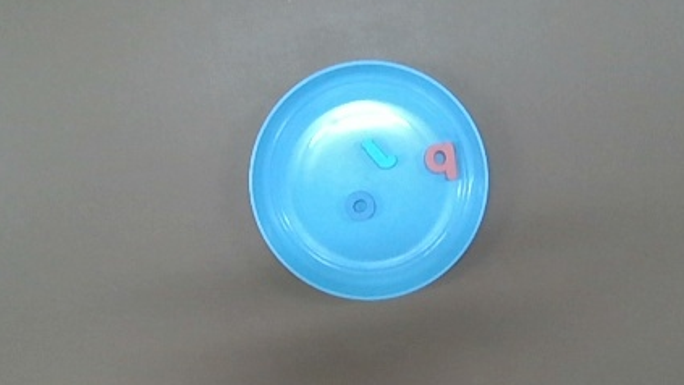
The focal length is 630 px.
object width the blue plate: 19.8 cm
